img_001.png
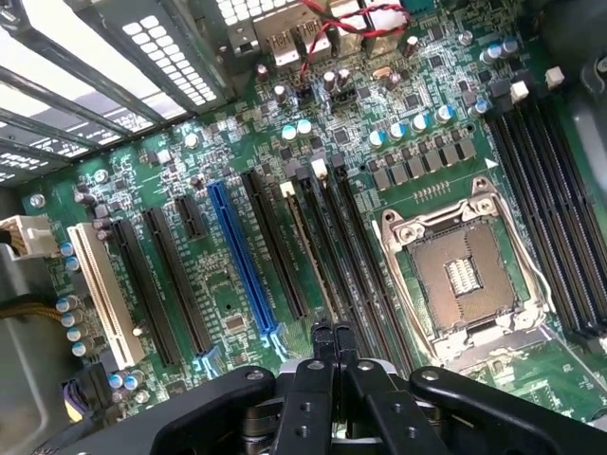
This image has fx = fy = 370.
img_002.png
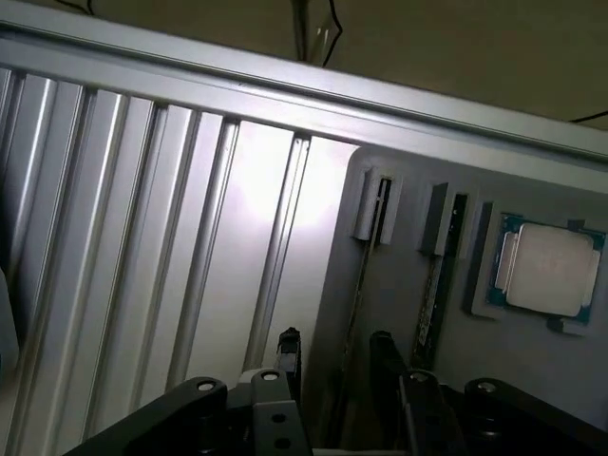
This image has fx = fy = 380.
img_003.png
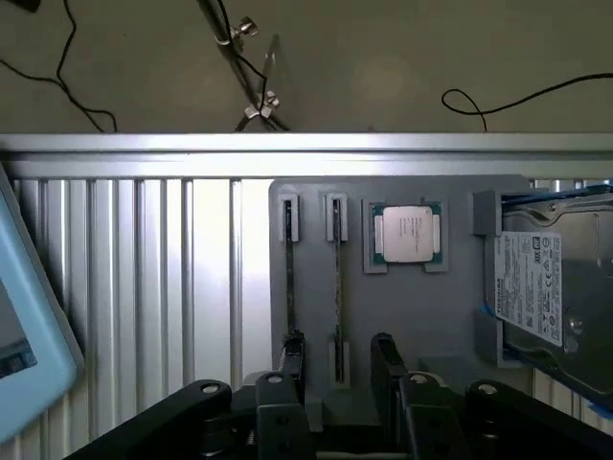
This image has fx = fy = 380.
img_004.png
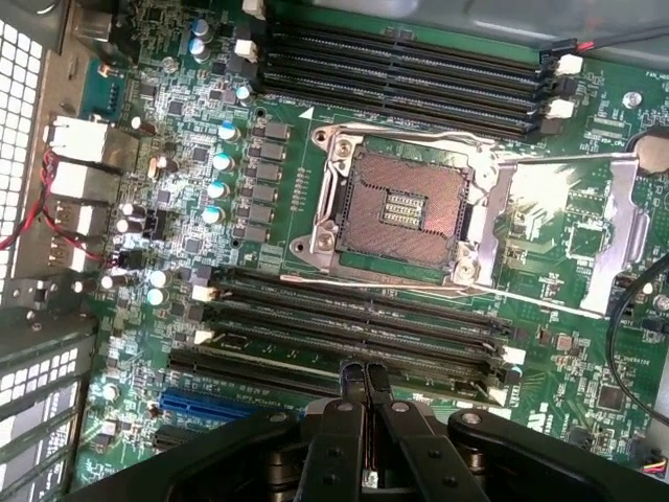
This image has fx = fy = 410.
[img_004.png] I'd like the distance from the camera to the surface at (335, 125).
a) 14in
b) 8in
b) 8in
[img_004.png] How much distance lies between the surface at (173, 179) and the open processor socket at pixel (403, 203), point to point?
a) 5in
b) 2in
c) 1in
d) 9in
a) 5in
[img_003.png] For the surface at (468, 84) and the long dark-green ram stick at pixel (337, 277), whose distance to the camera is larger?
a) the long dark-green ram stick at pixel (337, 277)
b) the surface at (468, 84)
b) the surface at (468, 84)
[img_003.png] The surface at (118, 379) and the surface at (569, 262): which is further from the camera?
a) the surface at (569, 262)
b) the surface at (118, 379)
b) the surface at (118, 379)
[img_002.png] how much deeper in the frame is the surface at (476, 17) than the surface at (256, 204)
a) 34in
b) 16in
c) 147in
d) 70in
a) 34in
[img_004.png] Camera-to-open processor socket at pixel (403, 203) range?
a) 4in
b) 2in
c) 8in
c) 8in
